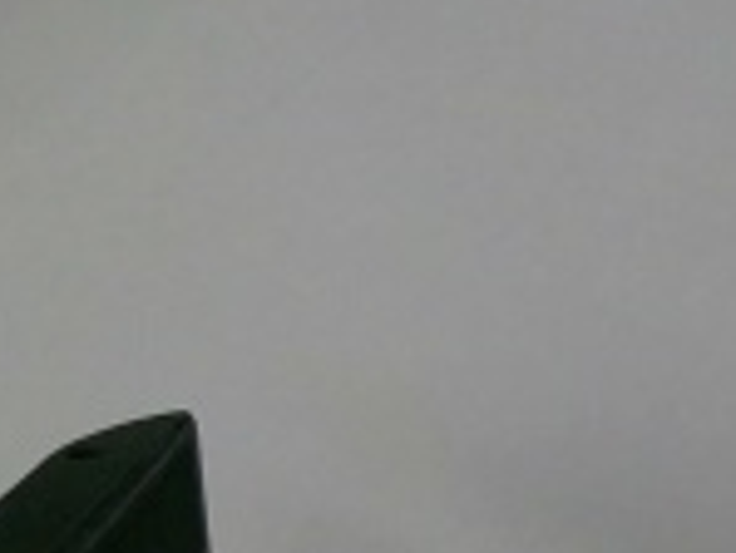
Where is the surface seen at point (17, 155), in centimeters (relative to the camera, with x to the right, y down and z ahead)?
(-7.2, -2.5, 24.5)

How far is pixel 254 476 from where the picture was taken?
0.564ft

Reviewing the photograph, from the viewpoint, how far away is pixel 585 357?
0.174 meters

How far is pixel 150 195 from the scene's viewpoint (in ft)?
0.743

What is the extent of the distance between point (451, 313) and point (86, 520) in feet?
0.379

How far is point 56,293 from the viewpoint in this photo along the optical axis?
0.695 ft

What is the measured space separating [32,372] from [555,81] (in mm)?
116

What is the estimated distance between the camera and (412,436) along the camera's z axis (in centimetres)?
17.1

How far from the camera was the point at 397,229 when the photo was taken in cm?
20.5

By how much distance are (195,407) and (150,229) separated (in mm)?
47

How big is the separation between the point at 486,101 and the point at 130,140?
0.248 ft

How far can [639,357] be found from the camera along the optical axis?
172 mm

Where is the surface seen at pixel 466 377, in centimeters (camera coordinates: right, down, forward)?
(1.7, 1.7, 17.7)

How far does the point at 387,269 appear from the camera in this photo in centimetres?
19.8

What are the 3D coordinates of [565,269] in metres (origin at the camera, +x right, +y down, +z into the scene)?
(0.035, -0.001, 0.189)

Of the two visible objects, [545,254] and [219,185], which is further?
[219,185]

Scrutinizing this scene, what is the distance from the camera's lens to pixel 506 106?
0.223 meters

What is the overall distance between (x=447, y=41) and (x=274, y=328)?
0.085 meters

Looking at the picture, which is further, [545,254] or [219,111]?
[219,111]

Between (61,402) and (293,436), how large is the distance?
4.3cm
